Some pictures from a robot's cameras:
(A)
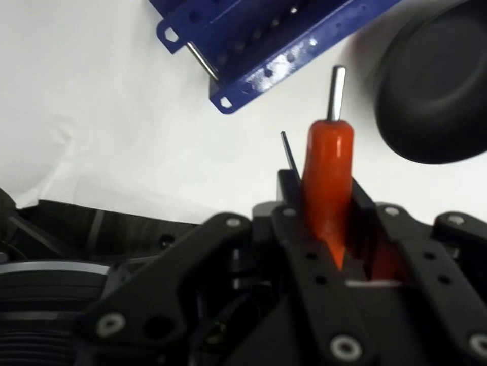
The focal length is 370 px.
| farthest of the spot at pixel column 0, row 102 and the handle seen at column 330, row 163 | spot at pixel column 0, row 102 |
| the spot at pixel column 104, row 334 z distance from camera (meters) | 0.075 |
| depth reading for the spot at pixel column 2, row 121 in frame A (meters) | 0.403 |
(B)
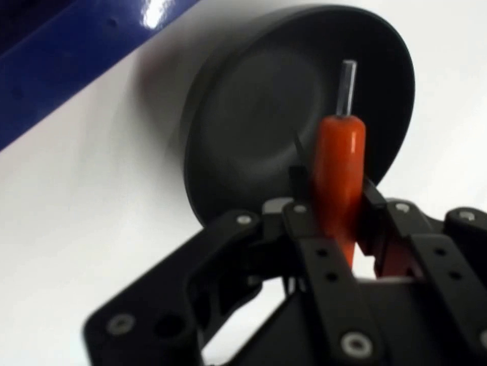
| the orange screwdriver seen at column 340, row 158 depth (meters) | 0.134 |
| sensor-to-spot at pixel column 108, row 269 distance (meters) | 0.303 |
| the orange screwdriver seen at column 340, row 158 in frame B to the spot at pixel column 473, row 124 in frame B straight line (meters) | 0.396 |
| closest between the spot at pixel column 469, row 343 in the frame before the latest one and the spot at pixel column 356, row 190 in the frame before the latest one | spot at pixel column 469, row 343 in the frame before the latest one |
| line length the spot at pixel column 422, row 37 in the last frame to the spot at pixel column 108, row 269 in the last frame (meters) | 0.344 |
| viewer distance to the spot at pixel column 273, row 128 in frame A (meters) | 0.432 |
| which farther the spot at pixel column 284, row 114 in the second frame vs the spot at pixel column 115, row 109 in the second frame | spot at pixel column 284, row 114 in the second frame |
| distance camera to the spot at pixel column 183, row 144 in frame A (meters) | 0.436 |
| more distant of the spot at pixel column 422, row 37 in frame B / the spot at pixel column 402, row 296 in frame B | spot at pixel column 422, row 37 in frame B |
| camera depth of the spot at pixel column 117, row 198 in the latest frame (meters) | 0.278 |
